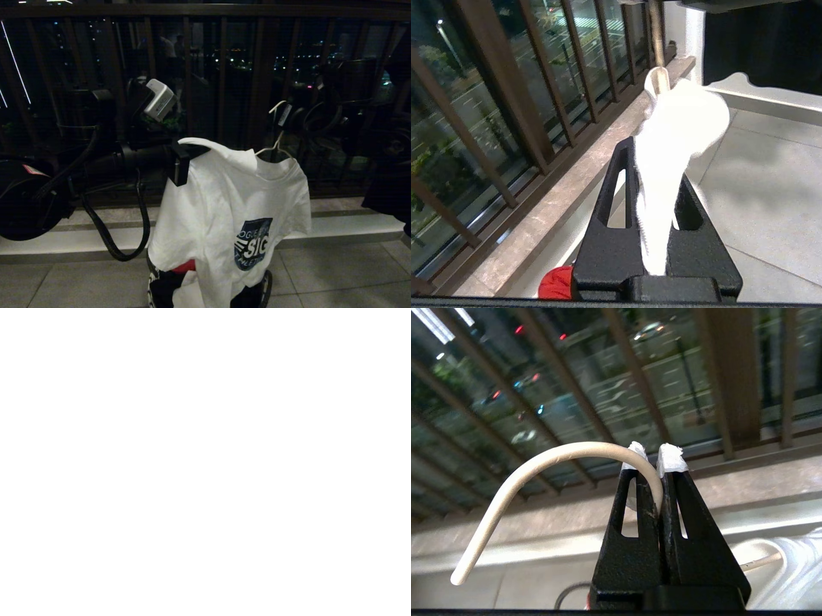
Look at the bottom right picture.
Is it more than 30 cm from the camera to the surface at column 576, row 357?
yes

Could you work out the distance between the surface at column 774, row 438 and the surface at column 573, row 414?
48.5 cm

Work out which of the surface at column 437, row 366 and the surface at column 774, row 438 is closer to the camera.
the surface at column 437, row 366

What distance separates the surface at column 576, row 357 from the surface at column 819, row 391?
52.2 cm

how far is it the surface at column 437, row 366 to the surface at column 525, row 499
47.5 cm

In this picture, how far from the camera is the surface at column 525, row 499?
90.3 cm

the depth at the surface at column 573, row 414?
62.9 cm

